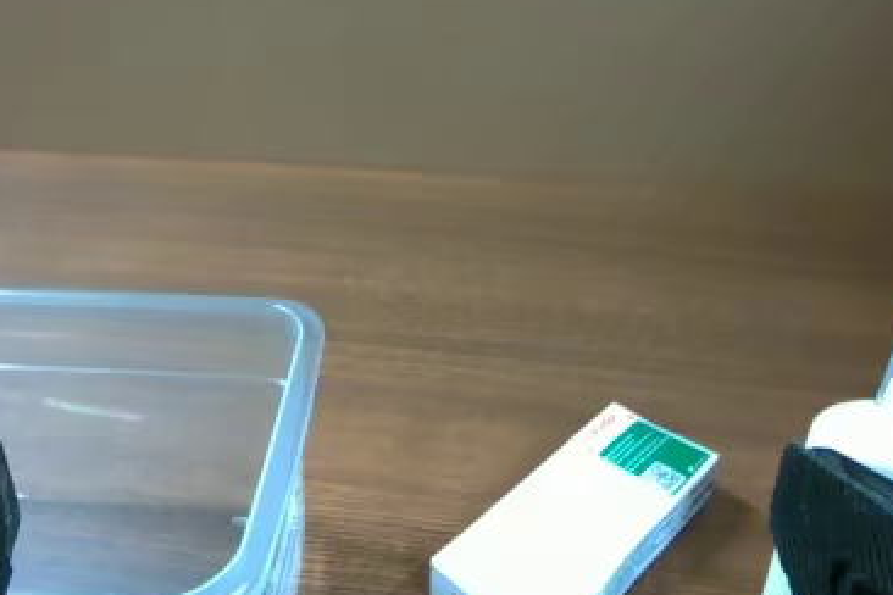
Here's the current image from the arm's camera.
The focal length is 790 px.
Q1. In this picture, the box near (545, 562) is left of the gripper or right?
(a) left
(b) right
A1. b

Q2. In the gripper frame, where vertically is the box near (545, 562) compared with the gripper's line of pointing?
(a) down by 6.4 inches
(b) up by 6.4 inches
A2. a

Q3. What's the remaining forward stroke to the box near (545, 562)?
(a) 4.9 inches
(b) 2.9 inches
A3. a

